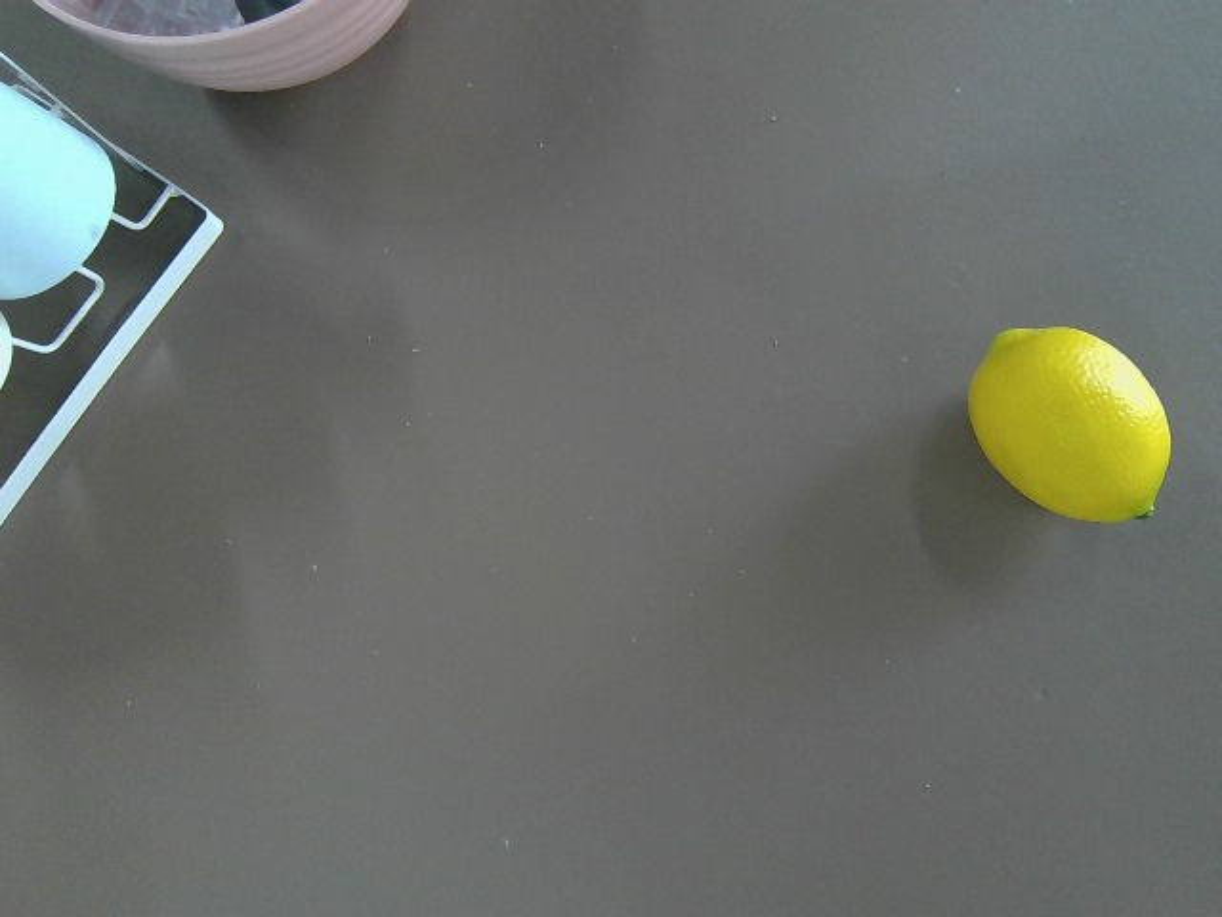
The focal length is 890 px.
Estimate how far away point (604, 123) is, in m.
0.434
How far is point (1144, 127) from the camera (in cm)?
42.0
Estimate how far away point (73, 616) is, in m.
0.411
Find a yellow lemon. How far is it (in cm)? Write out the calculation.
Position in the image: (1072, 425)
Edge pixels: (1042, 505), (1098, 338)
Apparent size = sqrt((1098 - 1042)**2 + (505 - 338)**2) = 176 px
True size ~ 7.0 cm
Distance = focal length * true size / apparent size = 890 * 7.0 / 176 = 35.4 cm
